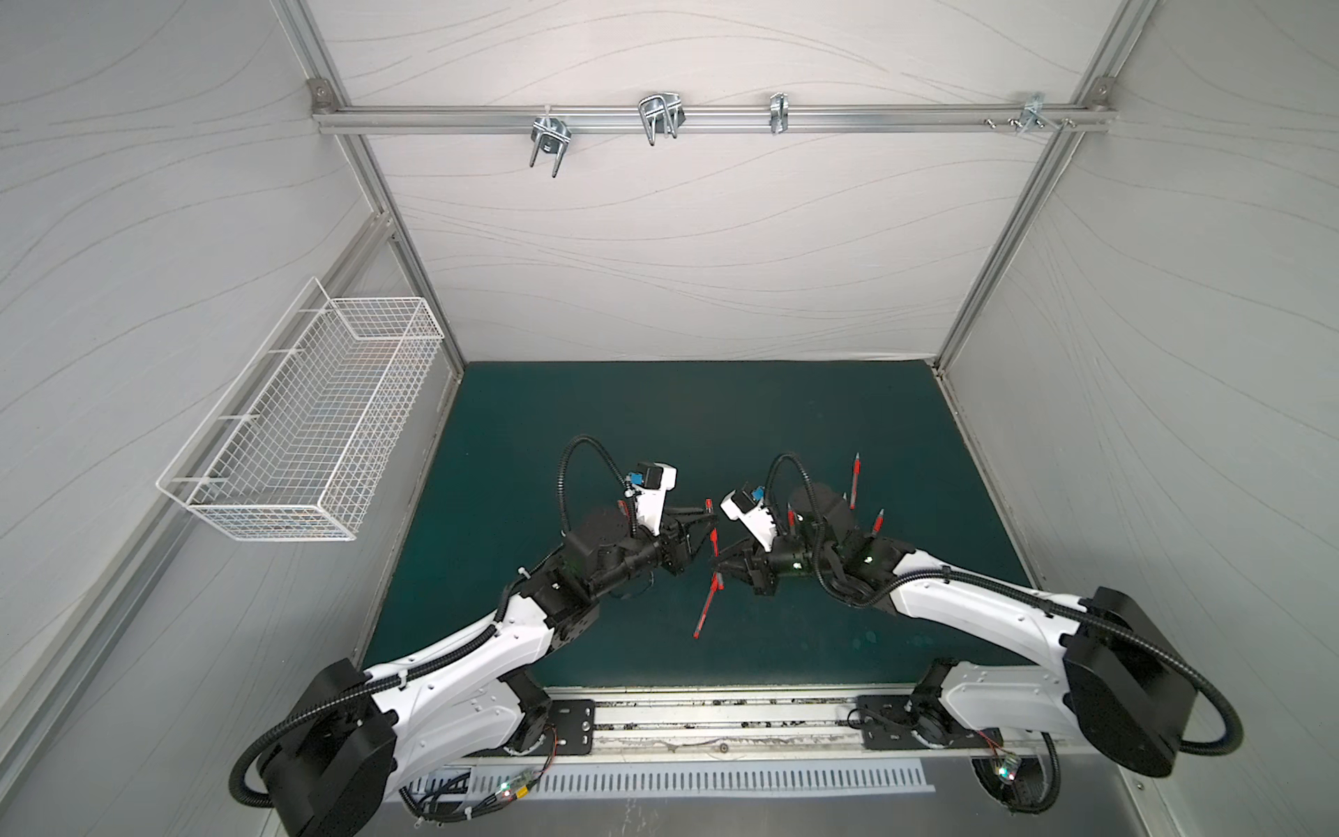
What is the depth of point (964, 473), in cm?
105.2
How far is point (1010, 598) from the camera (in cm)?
50.4
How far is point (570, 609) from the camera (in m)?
0.592
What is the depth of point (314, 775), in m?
0.418
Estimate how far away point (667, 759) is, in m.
0.728
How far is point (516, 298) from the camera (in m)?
1.122
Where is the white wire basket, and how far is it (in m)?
(305, 440), 0.700 m
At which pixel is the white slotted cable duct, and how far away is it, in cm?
(476, 782), 71.1 cm
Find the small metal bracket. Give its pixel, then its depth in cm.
(780, 122), 79.7 cm
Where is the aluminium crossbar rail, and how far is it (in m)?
(326, 118), 0.787 m
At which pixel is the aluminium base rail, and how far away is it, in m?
(634, 726), 0.765 m
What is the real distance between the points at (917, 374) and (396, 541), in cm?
121.3
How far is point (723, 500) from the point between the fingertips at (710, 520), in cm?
4.5
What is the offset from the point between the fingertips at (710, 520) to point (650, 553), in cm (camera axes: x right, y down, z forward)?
-8.3, 2.6, -8.2
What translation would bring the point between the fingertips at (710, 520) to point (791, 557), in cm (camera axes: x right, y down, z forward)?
10.7, 3.7, -6.1
